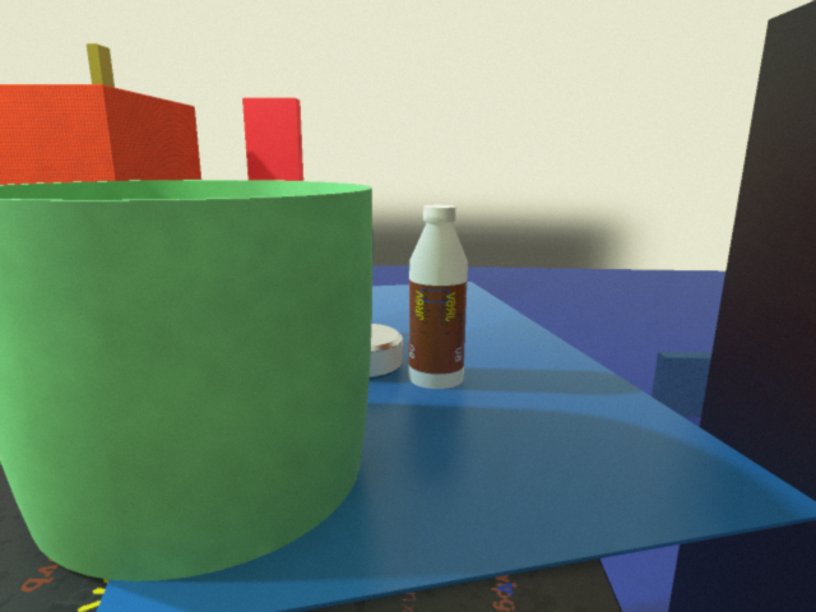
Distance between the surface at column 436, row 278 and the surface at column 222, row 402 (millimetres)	264 millimeters
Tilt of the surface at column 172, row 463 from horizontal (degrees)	86 degrees
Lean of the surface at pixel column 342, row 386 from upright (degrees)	3 degrees
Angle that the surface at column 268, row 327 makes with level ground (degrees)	89 degrees
